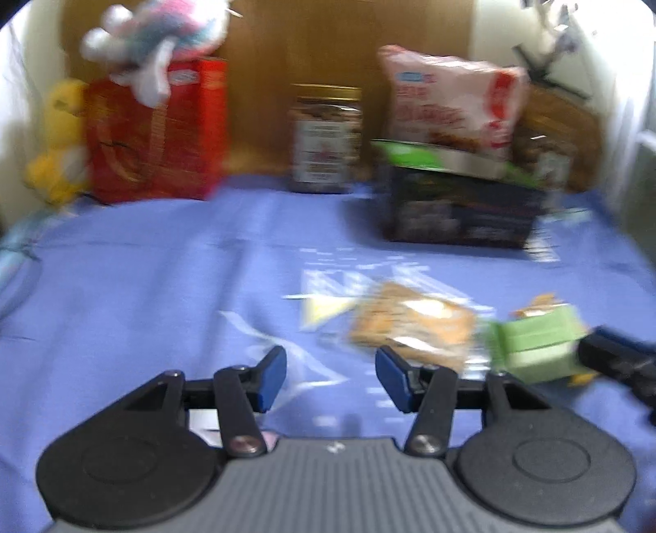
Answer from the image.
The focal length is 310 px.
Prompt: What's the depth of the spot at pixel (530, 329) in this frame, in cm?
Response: 18.8 cm

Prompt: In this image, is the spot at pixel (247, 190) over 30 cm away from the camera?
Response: Yes

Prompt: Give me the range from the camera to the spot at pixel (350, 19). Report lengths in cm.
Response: 33.0 cm

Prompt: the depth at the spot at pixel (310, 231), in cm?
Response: 31.8 cm

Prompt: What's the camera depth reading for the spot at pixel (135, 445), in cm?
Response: 5.1 cm

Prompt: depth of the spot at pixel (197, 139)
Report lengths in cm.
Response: 32.9 cm

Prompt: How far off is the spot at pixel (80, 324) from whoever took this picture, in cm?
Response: 18.6 cm

